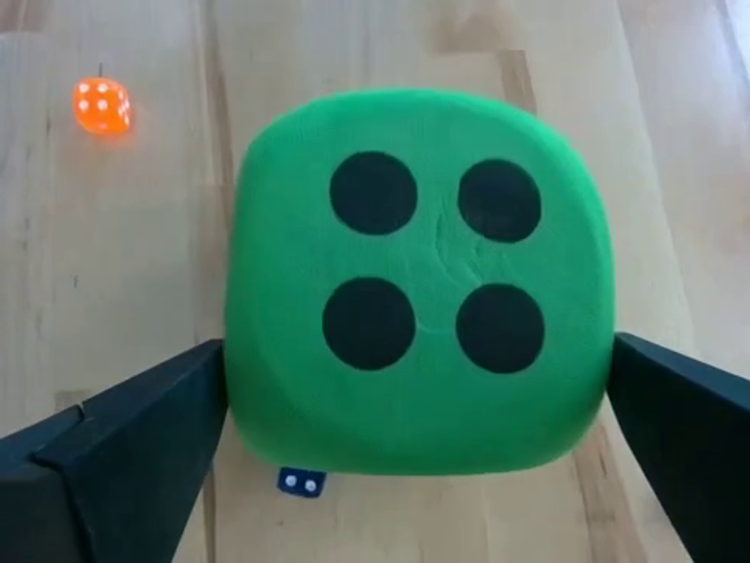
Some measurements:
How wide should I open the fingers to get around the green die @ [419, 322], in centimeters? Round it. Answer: 8 cm
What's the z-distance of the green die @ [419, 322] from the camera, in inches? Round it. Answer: 4 in
